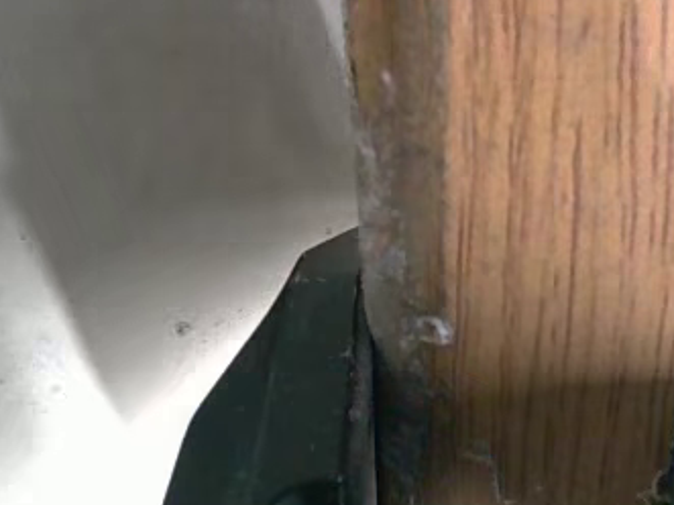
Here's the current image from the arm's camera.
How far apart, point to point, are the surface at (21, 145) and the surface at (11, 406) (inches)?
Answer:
Estimated: 1.4 inches.
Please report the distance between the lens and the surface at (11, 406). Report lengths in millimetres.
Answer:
It's roughly 113 millimetres from the lens.
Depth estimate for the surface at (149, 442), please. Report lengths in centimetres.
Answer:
Estimated at 13.0 centimetres.
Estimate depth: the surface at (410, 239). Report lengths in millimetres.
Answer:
It's about 60 millimetres away.
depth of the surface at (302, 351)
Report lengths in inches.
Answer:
Roughly 2.8 inches from the viewpoint.
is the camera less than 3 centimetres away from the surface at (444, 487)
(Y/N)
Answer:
N.
